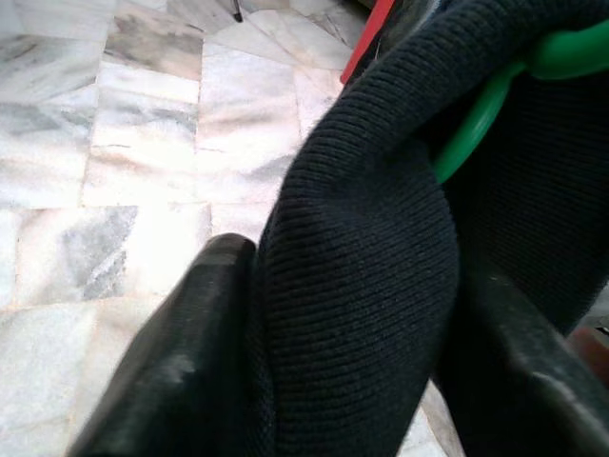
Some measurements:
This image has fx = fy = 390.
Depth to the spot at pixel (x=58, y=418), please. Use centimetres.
About 67cm from the camera.
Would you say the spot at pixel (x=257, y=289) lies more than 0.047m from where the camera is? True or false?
True.
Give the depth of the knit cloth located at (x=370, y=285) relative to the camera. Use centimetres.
Roughly 6cm from the viewpoint.
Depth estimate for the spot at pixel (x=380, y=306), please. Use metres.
It's 0.06m away.
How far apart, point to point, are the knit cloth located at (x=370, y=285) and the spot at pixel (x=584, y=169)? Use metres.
0.05m
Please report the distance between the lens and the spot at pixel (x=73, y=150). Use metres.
The depth is 0.96m.
